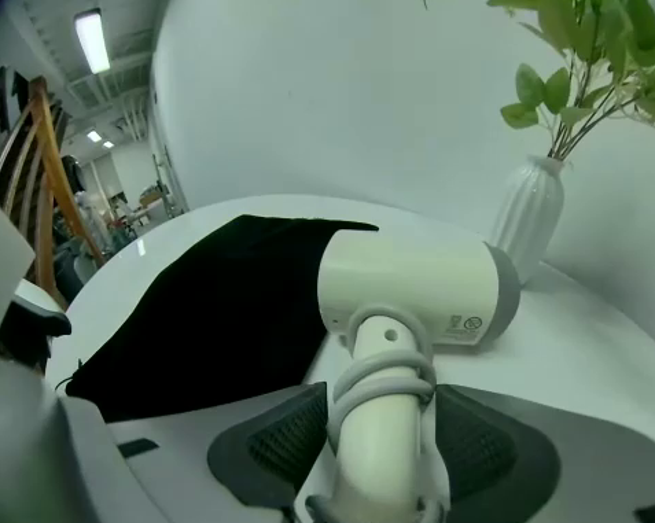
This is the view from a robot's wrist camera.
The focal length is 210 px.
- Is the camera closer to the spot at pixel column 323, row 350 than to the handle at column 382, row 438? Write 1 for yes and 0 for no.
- 0
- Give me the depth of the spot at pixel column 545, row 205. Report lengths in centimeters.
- Measured from the camera, the spot at pixel column 545, row 205 is 11.0 cm away.
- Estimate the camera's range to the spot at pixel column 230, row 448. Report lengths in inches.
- The distance between the lens and the spot at pixel column 230, row 448 is 1.6 in.
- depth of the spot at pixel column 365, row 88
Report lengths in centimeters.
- The spot at pixel column 365, row 88 lies at roughly 29.0 cm from the camera.
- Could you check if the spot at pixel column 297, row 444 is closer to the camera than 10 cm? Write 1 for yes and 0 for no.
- 1
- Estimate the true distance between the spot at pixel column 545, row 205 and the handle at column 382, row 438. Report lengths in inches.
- From the spot at pixel column 545, row 205 to the handle at column 382, row 438 it is 7.9 in.
